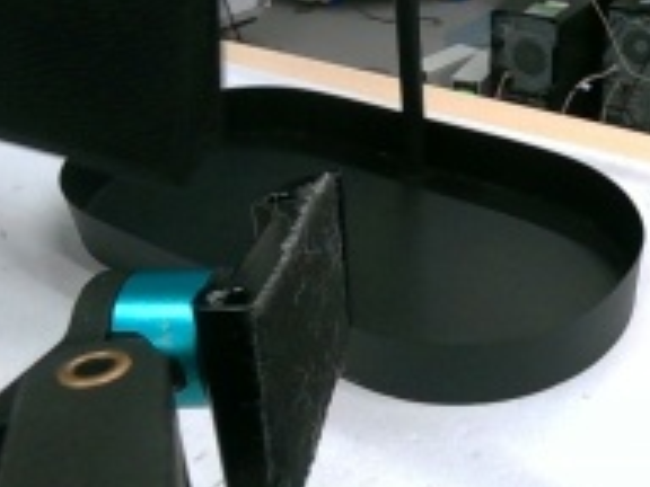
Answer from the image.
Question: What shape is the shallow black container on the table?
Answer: It is a long oval with rounded ends and a low upright rim.

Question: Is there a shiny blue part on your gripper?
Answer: Yes, there is a shiny turquoise-blue part on my gripper.

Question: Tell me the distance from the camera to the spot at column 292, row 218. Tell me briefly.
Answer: 10.0cm or so.

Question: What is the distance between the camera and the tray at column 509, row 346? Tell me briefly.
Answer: About 24.3cm from the camera.

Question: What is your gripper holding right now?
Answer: Nothing can be seen held in my gripper.

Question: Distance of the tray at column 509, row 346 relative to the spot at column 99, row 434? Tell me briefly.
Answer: The distance is about 19.4cm.

